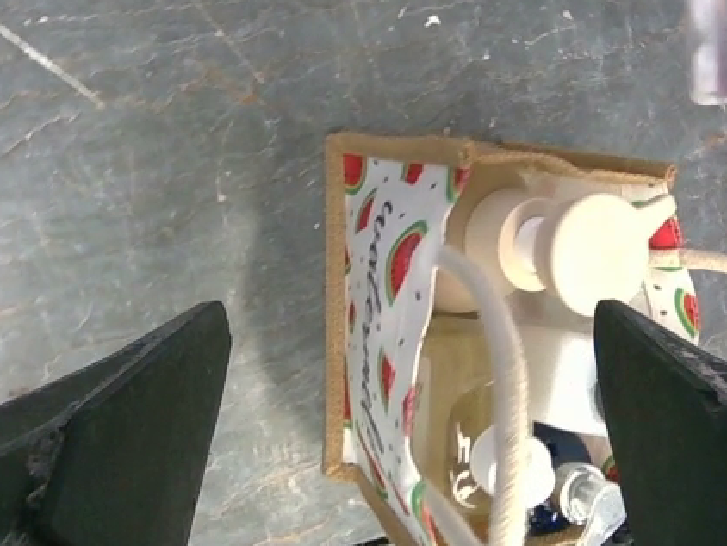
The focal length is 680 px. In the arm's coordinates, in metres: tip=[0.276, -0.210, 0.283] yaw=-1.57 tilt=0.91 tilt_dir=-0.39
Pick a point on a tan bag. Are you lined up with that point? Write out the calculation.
Tan bag: at (395, 186)
Where the gripper would land if lowered straight down: (207, 236)
Gap right in the image ≈ 0.081 m
Gap up in the image ≈ 0.028 m
Image right, in the arm's axes = (cos(yaw), sin(yaw)) = (cos(-1.57), sin(-1.57)) = (0.001, -1.000)
Image up, in the arm's axes = (-sin(yaw), cos(yaw)) = (1.000, 0.001)
Move = gap right × image right + gap up × image up = 0.081 × (0.001, -1.000) + 0.028 × (1.000, 0.001) = (0.028, -0.081) m
New position = tip + move = (0.276, -0.210) + (0.028, -0.081) = (0.304, -0.291) m
Distance to move = √(0.028² + (-0.081)²) = 0.086 m
Lined up (within 0.02 m)? 0.086 ≥ 0.02, so no
